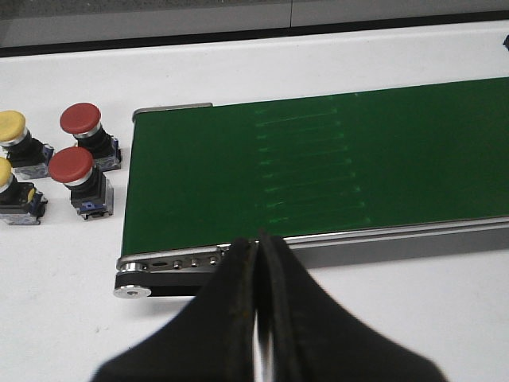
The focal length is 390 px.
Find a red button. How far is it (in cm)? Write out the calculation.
Position in the image: (80, 118)
Edges: (62, 127), (98, 109)
Size in pixels = √((98 - 62)² + (127 - 109)²) = 40 px
Real size ≈ 3.7 cm
Distance = focal length · real size / size in pixels = 390 · 3.7 / 40 = 36.1 cm
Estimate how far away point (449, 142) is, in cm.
35.6
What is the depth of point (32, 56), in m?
0.542
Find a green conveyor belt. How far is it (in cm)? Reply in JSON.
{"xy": [417, 154], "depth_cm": 35.0}
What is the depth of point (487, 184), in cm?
33.1
